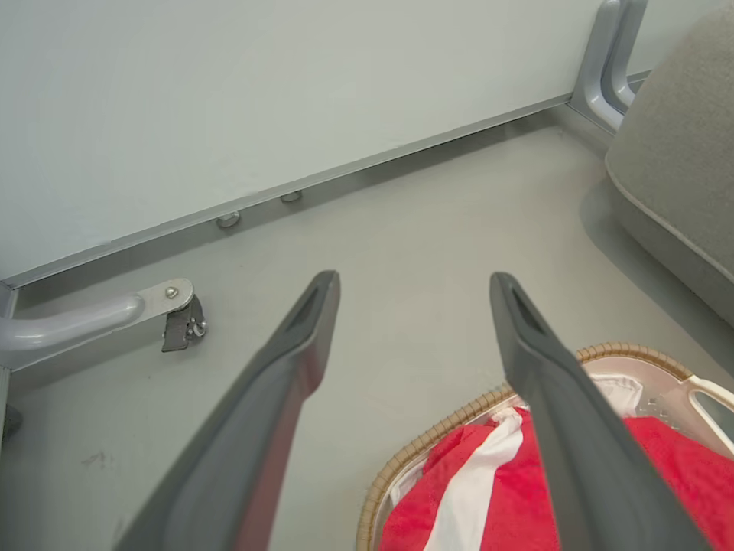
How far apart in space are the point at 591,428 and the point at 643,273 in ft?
1.850

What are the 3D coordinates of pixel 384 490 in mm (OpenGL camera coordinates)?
(12, -148, -260)

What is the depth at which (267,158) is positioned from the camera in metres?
0.518

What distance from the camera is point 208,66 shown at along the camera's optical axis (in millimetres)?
407

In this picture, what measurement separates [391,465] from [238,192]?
423 mm

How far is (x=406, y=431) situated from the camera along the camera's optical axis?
16.49 inches

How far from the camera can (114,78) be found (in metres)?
0.383

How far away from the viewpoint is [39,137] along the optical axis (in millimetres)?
397

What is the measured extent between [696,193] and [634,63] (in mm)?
473

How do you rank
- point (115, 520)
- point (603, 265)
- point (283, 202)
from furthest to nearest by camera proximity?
point (283, 202) > point (603, 265) > point (115, 520)

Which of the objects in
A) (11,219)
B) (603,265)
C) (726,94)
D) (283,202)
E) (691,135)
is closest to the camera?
(726,94)

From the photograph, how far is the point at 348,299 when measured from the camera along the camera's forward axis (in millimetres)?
526

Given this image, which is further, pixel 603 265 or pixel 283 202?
pixel 283 202

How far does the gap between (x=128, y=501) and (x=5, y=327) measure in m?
0.224

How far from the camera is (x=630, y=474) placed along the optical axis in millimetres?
53

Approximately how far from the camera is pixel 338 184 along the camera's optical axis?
67.0 centimetres

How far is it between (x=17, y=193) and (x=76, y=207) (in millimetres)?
56

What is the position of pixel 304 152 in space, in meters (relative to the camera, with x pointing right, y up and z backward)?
(-0.087, 0.174, -0.534)

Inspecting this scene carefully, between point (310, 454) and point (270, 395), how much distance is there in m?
0.391

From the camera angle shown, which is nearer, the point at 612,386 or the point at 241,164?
the point at 612,386

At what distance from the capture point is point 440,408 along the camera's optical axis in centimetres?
42.8

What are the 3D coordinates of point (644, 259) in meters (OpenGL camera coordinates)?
(0.410, 0.023, -0.507)
